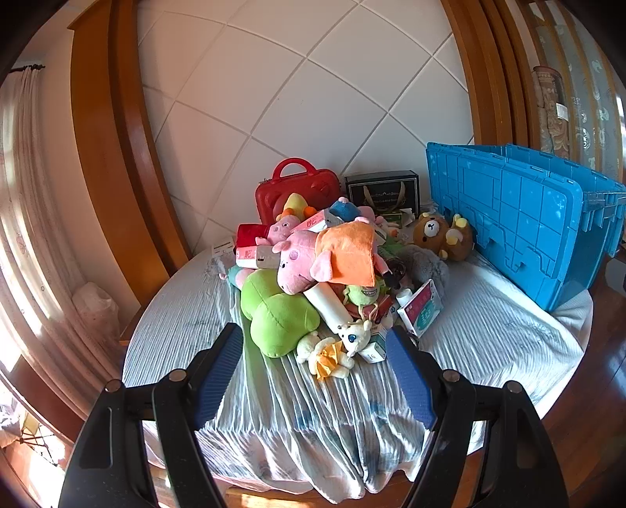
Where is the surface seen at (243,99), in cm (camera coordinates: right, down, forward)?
(-28.0, -68.4, 79.4)

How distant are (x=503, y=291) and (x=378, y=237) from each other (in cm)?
35.8

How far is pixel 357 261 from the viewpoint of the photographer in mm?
374

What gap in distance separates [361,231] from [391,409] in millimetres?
294

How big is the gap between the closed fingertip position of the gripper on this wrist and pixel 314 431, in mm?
282

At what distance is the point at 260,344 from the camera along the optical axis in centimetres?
41.9

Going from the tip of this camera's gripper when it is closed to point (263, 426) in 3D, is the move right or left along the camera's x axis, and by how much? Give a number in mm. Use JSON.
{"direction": "left", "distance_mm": 77}

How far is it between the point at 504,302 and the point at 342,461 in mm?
470

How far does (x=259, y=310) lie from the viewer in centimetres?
43.7

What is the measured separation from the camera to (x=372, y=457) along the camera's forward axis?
0.333m

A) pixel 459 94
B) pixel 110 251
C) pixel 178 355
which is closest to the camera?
pixel 178 355

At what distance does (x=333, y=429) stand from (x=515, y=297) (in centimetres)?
47.7

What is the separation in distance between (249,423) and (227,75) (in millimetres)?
1156

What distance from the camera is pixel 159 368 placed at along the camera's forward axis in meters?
0.450

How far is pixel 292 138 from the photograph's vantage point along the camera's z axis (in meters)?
0.899

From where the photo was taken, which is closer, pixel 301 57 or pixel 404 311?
pixel 404 311

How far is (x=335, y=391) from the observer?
35.1cm

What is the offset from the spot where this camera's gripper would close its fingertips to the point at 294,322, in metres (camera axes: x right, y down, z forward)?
(-0.030, 0.067, 0.278)

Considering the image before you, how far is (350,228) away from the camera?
0.402 m

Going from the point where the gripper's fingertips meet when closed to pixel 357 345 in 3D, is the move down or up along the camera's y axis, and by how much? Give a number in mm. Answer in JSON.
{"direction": "down", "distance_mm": 95}

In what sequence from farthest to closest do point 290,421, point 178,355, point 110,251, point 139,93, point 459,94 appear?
point 110,251 → point 459,94 → point 139,93 → point 178,355 → point 290,421

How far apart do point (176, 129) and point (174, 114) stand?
0.076 meters

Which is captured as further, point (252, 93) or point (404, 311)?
point (252, 93)

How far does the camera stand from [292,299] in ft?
1.404

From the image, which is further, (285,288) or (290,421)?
(285,288)

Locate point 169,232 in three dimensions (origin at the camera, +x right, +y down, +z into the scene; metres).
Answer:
(-0.639, -0.144, 0.940)

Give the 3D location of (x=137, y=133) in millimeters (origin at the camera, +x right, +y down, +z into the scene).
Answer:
(-737, -554, 706)
